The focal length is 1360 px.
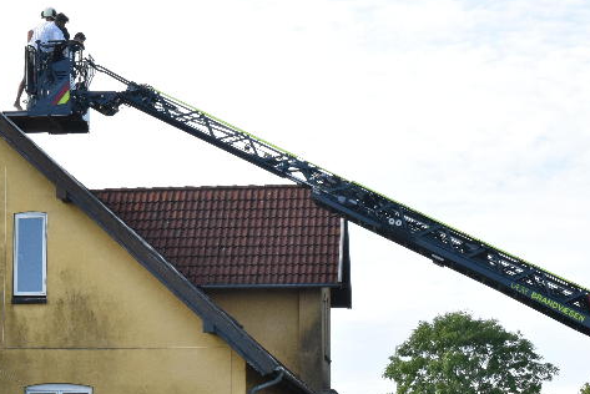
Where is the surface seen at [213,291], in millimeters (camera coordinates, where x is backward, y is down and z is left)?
(-25519, 1766, 1520)

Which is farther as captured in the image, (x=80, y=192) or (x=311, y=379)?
(x=311, y=379)

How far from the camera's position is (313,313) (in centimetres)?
2573

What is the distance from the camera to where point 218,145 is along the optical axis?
73.2 ft

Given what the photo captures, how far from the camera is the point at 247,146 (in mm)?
22108

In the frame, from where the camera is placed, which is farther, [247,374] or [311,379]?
[311,379]

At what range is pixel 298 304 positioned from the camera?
25825 millimetres

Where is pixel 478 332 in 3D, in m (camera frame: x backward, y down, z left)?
(-73.43, 7.28, -9.86)

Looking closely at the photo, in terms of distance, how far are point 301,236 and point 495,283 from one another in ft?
21.6

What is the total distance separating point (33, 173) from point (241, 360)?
427 cm

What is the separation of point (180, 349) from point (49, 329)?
1992mm

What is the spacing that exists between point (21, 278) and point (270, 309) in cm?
661

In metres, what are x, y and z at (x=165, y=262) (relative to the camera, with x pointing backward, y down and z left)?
(-19.50, 0.94, 1.86)

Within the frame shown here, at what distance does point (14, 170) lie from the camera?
2061 cm

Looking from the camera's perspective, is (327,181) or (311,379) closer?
(327,181)

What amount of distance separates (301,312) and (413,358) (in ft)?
164

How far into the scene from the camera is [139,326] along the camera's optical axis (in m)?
20.0

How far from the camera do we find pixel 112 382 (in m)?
19.8

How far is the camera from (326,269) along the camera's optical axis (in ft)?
82.8

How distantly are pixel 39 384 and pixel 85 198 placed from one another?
281cm

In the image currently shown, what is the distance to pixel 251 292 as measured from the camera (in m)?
25.8
